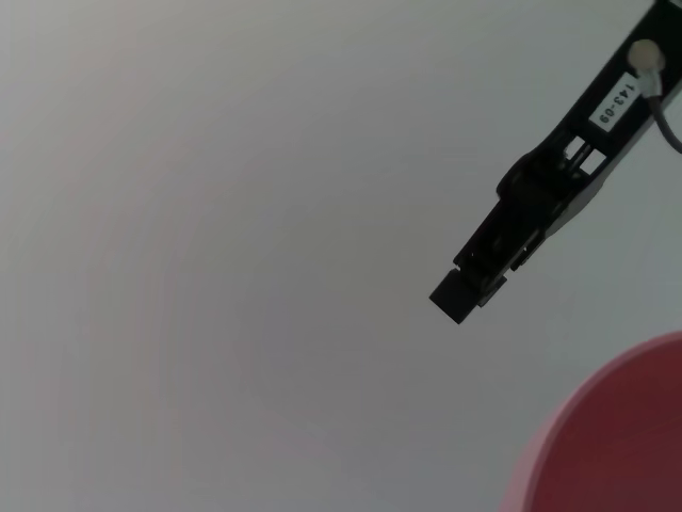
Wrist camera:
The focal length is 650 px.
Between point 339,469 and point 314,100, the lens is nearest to point 339,469.
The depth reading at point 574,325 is 0.484 meters.
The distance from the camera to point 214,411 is 0.434 meters.
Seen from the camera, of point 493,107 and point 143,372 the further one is point 493,107.
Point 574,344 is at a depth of 0.479 meters.
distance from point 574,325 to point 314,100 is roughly 0.263 meters
